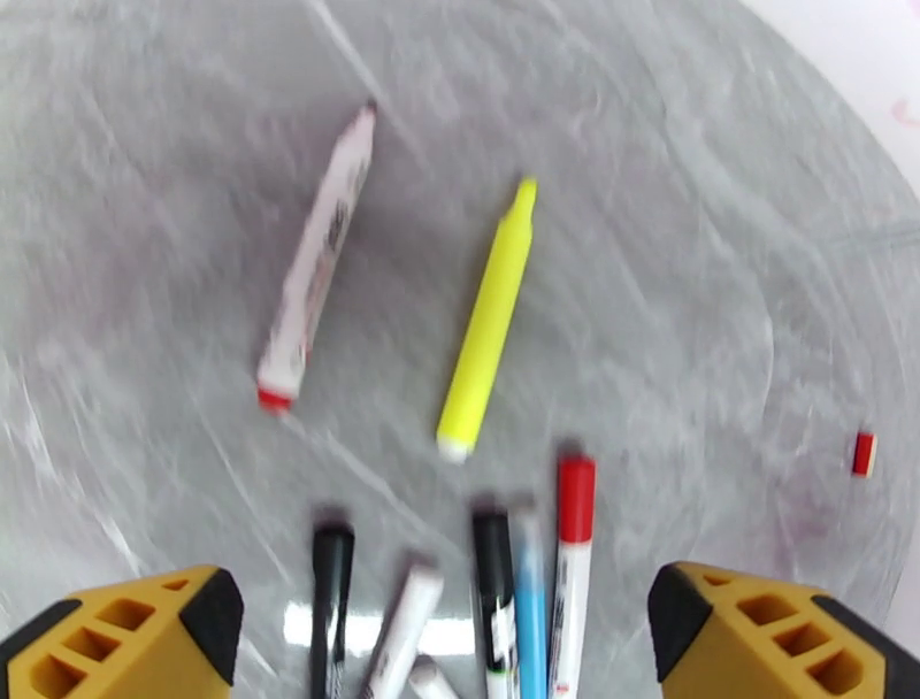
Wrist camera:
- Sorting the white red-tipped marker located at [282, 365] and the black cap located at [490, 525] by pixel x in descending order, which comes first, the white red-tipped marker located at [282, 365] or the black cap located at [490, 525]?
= the black cap
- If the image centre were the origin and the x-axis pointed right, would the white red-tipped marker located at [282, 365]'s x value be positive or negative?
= negative
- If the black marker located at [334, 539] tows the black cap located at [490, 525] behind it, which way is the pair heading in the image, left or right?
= left
